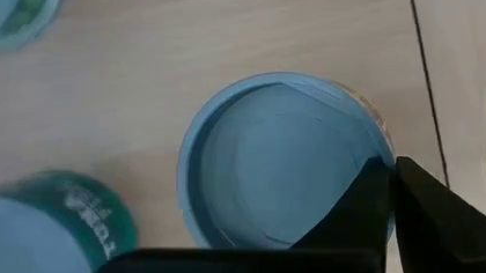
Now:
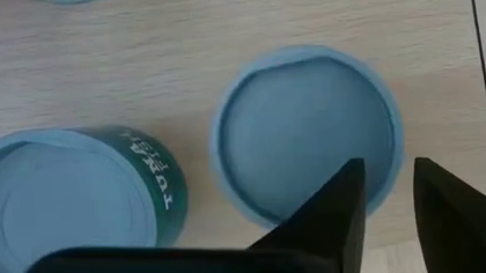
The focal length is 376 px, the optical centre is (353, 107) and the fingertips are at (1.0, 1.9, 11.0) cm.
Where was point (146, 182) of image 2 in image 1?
[78, 239]
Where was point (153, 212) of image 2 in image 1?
[88, 268]
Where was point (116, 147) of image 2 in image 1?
[44, 208]
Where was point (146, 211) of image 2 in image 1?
[81, 268]
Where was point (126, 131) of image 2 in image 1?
[66, 178]
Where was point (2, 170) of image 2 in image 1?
out of view
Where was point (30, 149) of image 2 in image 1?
out of view
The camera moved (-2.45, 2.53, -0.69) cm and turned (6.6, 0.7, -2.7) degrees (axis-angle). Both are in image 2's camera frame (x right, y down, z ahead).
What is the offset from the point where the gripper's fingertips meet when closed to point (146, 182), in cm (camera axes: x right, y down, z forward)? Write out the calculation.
Match in image 1: (78, 239)
Lens distortion: small
Corrected for the turn = (78, 239) rotated by (-6.6, -0.7, 2.7) degrees = (50, 277)
Disparity in x = 50 - 146 = -96 px
Pixels from centre = 50 - 353 = -303 px
Depth = (focal length * move right - pixels from centre * move ahead) / disparity = (376 * (-2.45) - (-303) * (-0.69)) / (-96) = (-921.2 - 209.07) / (-96) = -1130.27 / (-96) = 11.8 cm
Right of the camera = (x - centre x) * depth / focal length = (146 - 353) * 11.8 / 376 = -6.5 cm
Down from the camera = (y - centre y) * depth / focal length = (182 - 107) * 11.8 / 376 = 2.4 cm
Offset = (right, down, depth) - fingertips = (-6.5, 2.4, 11.8) - (1.0, 1.9, 11.0) = (-7.5, 0.5, 0.8) cm
Would the fingertips close on that exact spot? no
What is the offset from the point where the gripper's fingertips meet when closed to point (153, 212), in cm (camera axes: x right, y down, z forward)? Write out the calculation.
Match in image 1: (88, 268)
Lens distortion: small
Corrected for the turn = (88, 268) rotated by (-6.6, -0.7, 2.7) degrees = (57, 310)
Disparity in y = 310 - 212 = 98 px
Pixels from centre = 310 - 107 = 203 px
Depth = (focal length * move down - pixels from centre * move ahead) / disparity = (376 * 2.53 - 203 * (-0.69)) / 98 = (951.28 - (-140.07)) / 98 = 1091.35 / 98 = 11.1 cm
Right of the camera = (x - centre x) * depth / focal length = (153 - 353) * 11.1 / 376 = -5.9 cm
Down from the camera = (y - centre y) * depth / focal length = (212 - 107) * 11.1 / 376 = 3.1 cm
Offset = (right, down, depth) - fingertips = (-5.9, 3.1, 11.1) - (1.0, 1.9, 11.0) = (-6.9, 1.2, 0.1) cm
Would the fingertips close on that exact spot? no
